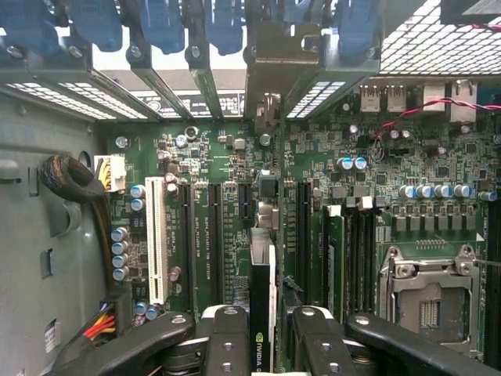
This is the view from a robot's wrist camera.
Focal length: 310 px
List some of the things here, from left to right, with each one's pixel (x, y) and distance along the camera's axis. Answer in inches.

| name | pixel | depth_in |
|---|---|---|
| black cable bundle | [64, 175] | 6.0 |
| black cable bundle | [79, 345] | 6.6 |
| green motherboard | [359, 217] | 8.6 |

